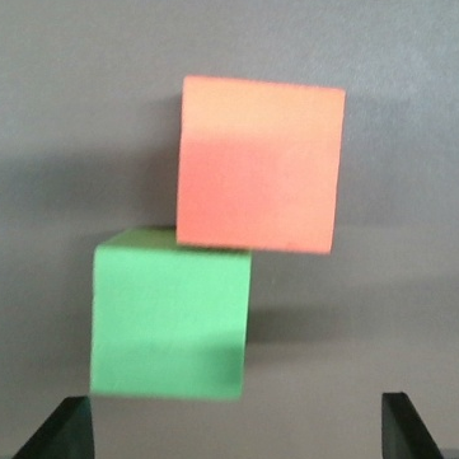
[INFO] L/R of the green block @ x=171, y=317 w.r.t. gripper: Left
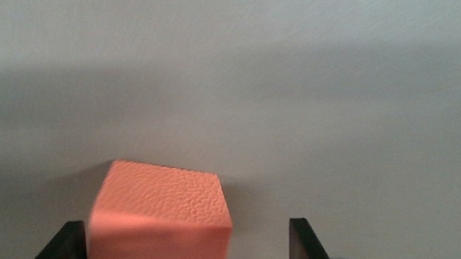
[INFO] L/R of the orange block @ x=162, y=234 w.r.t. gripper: Left
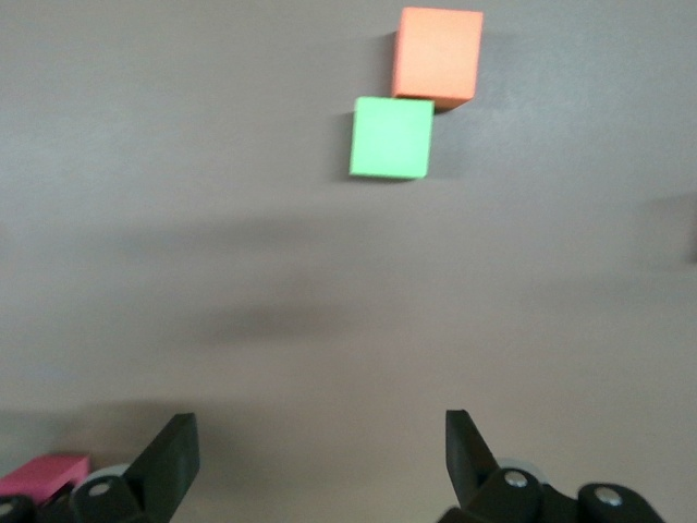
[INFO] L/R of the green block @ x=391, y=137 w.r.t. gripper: Right
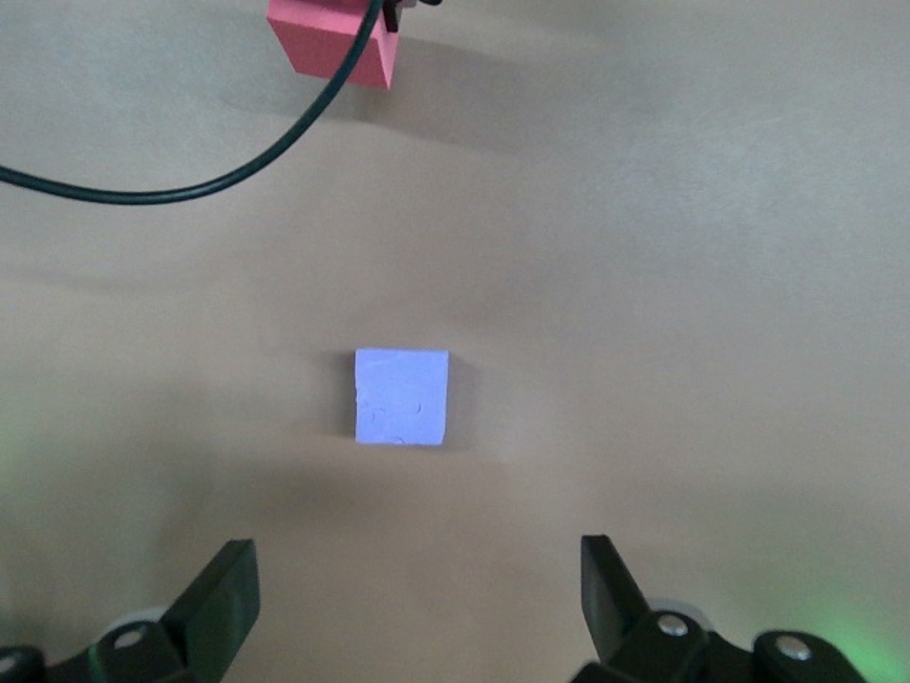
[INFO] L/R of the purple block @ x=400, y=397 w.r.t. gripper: Left
